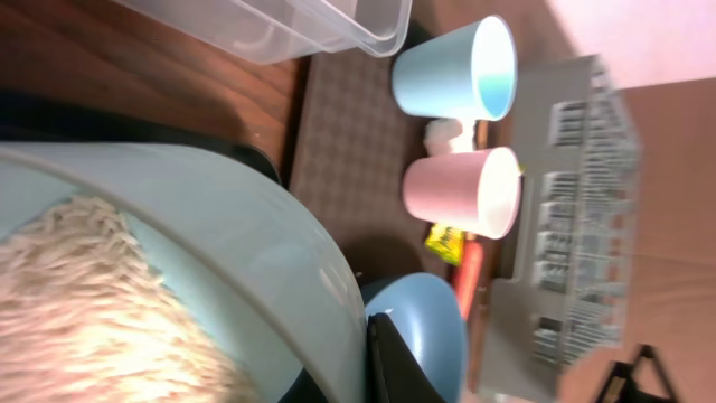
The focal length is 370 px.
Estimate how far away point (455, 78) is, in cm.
26.6
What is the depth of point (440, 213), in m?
0.31
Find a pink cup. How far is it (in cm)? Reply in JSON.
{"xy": [461, 186], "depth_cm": 28.8}
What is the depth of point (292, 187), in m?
0.25
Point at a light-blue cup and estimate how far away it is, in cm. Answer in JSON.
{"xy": [455, 72], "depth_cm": 26.5}
